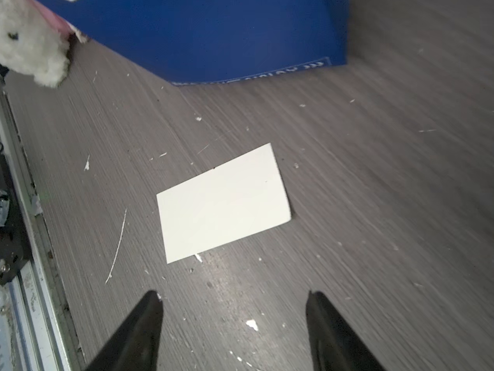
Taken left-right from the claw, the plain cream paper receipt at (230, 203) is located 1.3cm to the left.
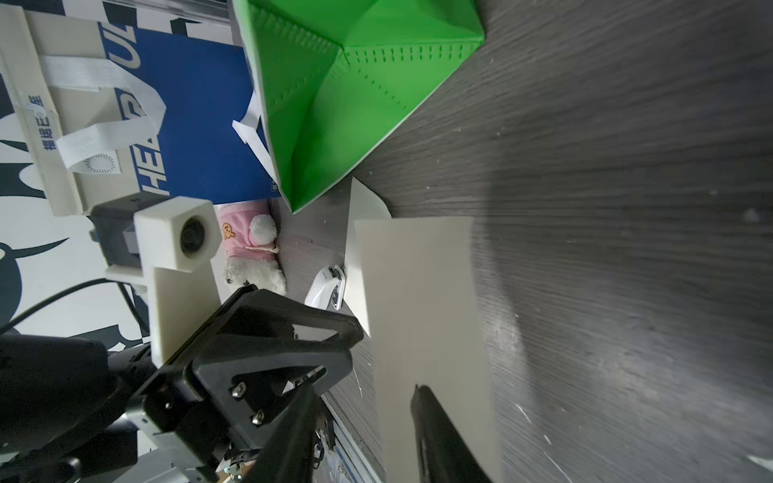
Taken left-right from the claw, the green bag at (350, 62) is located 1.4cm to the left.
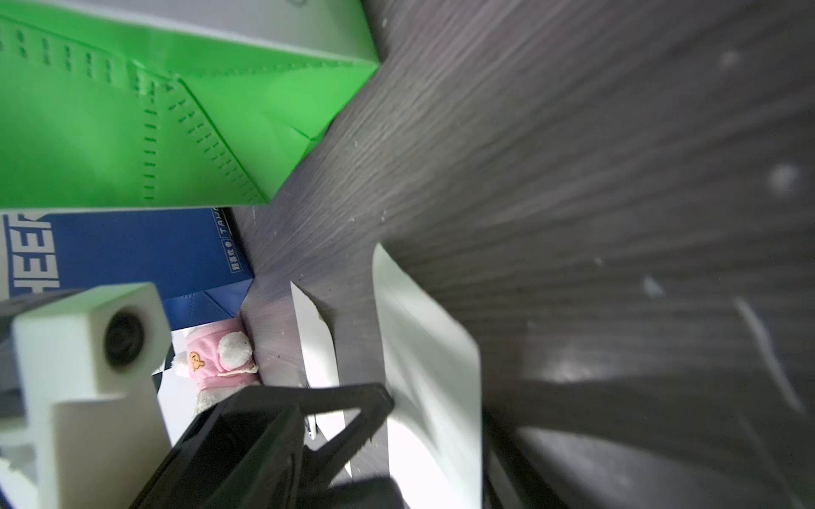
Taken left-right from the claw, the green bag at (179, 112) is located 7.8cm to the left.
